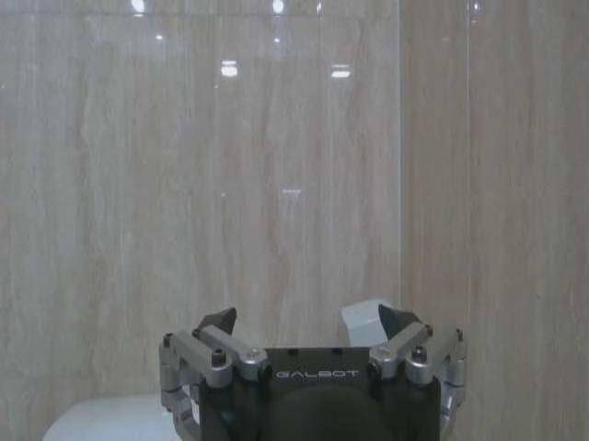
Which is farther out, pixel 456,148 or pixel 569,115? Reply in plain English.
My answer is pixel 456,148.
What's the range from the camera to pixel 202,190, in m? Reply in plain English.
It's about 0.661 m away.
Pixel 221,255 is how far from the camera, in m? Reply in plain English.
That's 0.667 m.
